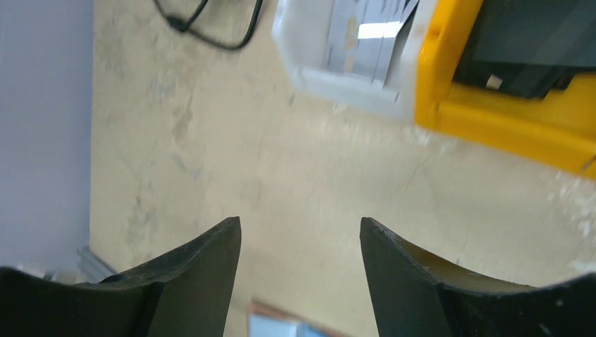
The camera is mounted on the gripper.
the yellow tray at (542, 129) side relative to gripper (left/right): Right
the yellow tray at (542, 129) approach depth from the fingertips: 6 cm
